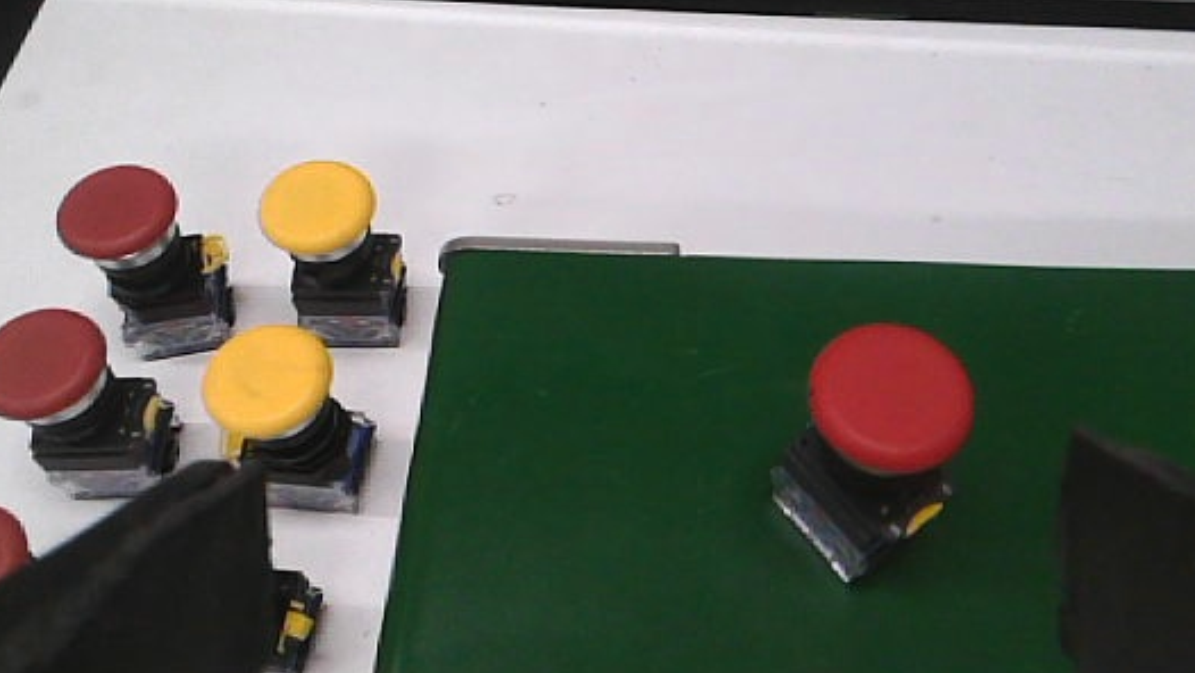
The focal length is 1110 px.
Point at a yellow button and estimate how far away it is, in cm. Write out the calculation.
Pixel: (264, 387)
Endpoints: (224, 425), (314, 335)
Size in pixels = √((314 - 224)² + (425 - 335)²) = 127 px
Real size ≈ 3.6 cm
Depth = focal length · real size / size in pixels = 1110 · 3.6 / 127 = 31.5 cm
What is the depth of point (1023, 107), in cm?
49.7
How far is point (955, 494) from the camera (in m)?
0.320
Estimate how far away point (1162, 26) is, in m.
0.531
